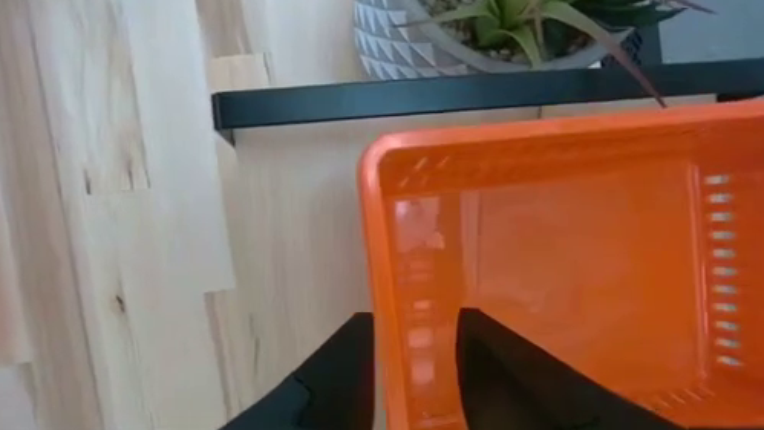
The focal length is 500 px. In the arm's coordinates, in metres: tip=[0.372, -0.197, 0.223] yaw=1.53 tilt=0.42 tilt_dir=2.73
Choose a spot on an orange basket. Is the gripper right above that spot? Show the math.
Orange basket: pixel (634, 231)
Where the gripper would land: (323, 283)
Offset right in the picture: about 0.109 m
Offset up in the picture: about 0.026 m
Picture right, in the arm's axes = (cos(yaw), sin(yaw)) = (cos(1.53), sin(1.53)) = (0.041, 0.999)
Picture up, in the arm's axes = (-sin(yaw), cos(yaw)) = (-0.999, 0.041)
Move = offset right * picture right + offset up * picture up = 0.109 * (0.041, 0.999) + 0.026 * (-0.999, 0.041) = (-0.022, 0.110) m
Target = tip + move = (0.372, -0.197) + (-0.022, 0.110) = (0.350, -0.087) m
Distance to move = sqrt((-0.022)^2 + 0.110^2) = 0.112 m
Lined up (within 0.02 m)? 0.112 >= 0.02, so no
